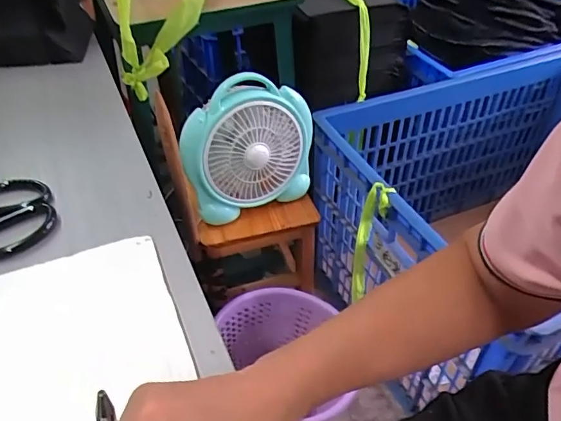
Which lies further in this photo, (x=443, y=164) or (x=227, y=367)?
(x=443, y=164)

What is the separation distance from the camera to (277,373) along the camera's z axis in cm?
28.8

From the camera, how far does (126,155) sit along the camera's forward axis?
534mm

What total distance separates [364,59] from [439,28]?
283mm

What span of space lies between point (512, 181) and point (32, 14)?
134.7cm

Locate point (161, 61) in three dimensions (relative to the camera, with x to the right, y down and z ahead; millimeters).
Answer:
(-197, -247, 807)

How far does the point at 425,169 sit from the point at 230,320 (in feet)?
2.209

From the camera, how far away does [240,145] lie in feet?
2.680

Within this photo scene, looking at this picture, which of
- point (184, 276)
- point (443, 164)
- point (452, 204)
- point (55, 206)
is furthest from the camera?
point (452, 204)

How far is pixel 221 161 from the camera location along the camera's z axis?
81.4 centimetres

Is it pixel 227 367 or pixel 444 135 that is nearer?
pixel 227 367

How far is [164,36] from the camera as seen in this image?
2.599ft

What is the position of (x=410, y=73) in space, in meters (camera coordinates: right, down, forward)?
(0.330, -0.349, 1.258)

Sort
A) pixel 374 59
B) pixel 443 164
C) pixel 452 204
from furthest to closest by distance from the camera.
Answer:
pixel 452 204 > pixel 443 164 > pixel 374 59

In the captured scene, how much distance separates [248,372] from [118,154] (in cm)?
33.4

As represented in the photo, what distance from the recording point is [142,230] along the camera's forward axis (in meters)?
0.447

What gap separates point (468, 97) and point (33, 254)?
1.063 meters

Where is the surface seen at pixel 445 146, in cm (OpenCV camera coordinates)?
(42.2, -16.5, 126.9)

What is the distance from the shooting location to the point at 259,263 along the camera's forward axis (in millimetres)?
1277

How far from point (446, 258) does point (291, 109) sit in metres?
0.517

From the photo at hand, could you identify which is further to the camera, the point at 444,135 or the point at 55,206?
the point at 444,135

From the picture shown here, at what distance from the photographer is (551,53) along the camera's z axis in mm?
1258

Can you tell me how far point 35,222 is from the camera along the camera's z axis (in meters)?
0.450
